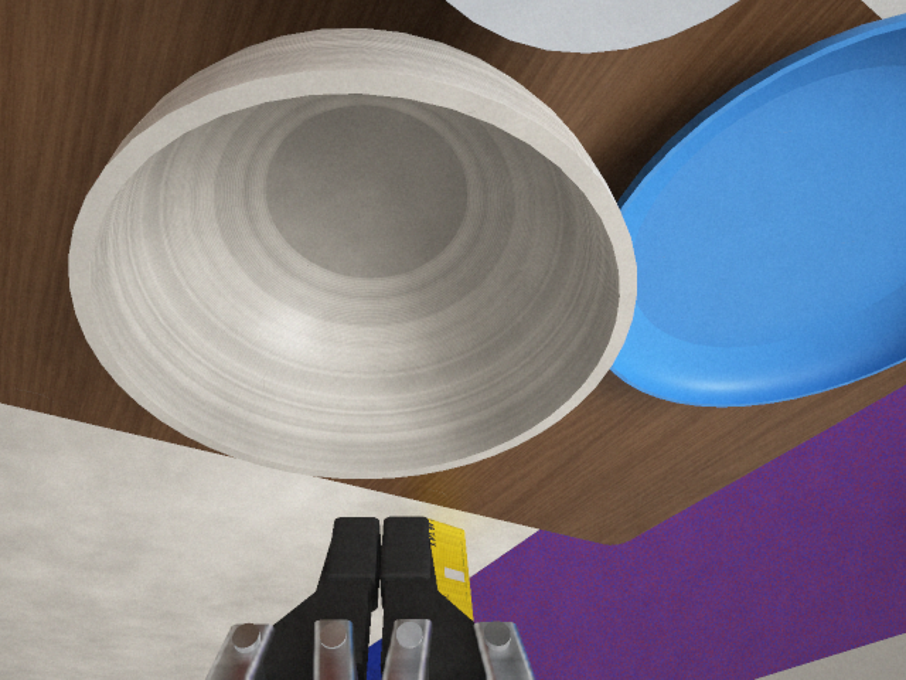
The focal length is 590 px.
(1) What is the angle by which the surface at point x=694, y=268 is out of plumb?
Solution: 90°
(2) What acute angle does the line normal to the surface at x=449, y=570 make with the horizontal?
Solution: 0°
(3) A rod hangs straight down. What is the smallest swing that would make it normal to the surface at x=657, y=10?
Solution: 0°
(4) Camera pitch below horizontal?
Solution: 43°
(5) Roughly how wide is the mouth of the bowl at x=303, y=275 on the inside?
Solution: 0.132 m
